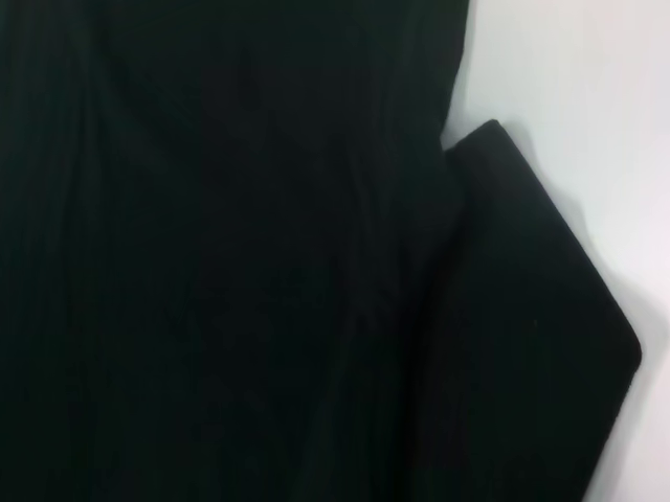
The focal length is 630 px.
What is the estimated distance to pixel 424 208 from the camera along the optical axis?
25.4 centimetres

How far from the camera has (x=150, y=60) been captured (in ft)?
1.27

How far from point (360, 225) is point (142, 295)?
12.2cm

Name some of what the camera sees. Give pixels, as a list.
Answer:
- sleeve (534,345)

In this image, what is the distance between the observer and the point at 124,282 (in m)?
0.33

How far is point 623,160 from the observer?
22.6 centimetres

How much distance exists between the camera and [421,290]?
0.25m

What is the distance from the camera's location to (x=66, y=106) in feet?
1.35

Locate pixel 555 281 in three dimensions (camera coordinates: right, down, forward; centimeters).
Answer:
(7.5, 1.0, 22.2)

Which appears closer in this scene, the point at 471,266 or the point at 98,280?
the point at 471,266

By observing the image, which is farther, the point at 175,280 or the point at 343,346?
the point at 175,280

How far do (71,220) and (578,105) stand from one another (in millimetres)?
278

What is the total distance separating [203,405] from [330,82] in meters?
0.16

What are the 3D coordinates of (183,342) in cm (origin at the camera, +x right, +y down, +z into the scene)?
(-7.2, 4.1, 29.3)

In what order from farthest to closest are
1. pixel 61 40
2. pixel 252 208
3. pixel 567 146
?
1. pixel 61 40
2. pixel 252 208
3. pixel 567 146

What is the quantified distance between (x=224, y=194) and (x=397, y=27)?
11.5 cm

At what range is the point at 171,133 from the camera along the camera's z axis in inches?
13.98

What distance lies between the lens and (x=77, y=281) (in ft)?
1.14
